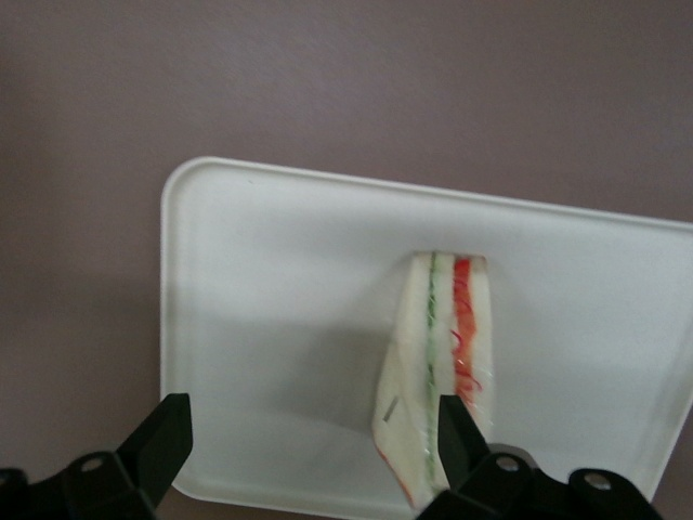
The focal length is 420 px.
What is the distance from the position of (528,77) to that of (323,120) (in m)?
0.127

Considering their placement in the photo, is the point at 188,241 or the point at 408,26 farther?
the point at 188,241

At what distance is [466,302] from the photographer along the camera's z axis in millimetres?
254

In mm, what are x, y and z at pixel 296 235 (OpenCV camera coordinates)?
(-36, -20, 281)

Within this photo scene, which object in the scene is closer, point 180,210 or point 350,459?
point 180,210

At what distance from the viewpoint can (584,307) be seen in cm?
28.8

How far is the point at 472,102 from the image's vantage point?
255 millimetres

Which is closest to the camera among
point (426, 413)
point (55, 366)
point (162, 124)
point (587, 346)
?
point (426, 413)

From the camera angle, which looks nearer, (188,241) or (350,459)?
(188,241)

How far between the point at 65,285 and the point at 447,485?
0.939 feet

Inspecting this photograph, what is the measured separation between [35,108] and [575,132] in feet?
1.117

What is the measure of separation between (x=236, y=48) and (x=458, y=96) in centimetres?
13.8

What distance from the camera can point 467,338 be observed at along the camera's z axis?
0.246m

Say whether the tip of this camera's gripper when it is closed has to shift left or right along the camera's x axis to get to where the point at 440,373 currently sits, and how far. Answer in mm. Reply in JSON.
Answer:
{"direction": "right", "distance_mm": 65}

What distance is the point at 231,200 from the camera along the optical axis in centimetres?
27.6

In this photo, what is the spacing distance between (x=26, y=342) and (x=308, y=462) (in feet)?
0.758

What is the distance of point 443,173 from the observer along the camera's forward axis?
0.878ft

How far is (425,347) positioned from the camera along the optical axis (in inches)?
9.82

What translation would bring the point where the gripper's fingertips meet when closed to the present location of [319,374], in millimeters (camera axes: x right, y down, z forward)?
(-10, 28, 146)

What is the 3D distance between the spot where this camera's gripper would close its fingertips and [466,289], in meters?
0.132

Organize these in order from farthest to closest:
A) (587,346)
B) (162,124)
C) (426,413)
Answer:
(587,346) > (162,124) > (426,413)

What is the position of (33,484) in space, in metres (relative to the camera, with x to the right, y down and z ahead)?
(-0.079, 0.055, 0.105)

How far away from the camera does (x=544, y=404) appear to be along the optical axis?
0.309 meters

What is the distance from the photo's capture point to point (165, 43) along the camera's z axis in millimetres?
253

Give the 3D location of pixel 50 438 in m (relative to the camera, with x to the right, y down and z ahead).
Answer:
(-0.240, 0.138, 0.334)

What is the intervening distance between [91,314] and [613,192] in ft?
1.207

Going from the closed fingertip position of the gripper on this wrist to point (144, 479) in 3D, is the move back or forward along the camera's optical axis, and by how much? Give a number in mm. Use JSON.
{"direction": "back", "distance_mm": 48}
